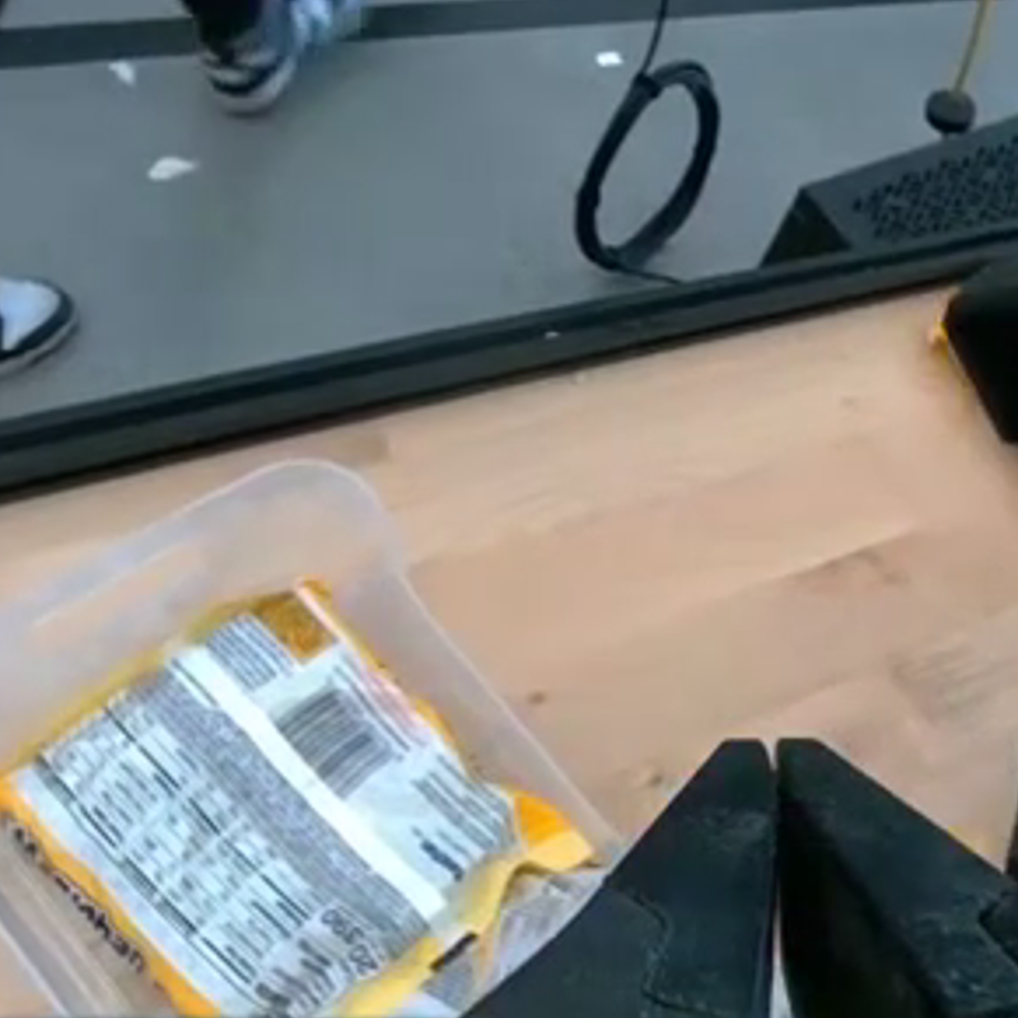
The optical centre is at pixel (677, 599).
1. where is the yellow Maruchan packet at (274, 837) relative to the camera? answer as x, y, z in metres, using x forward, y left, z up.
(0.323, 0.115, -0.068)
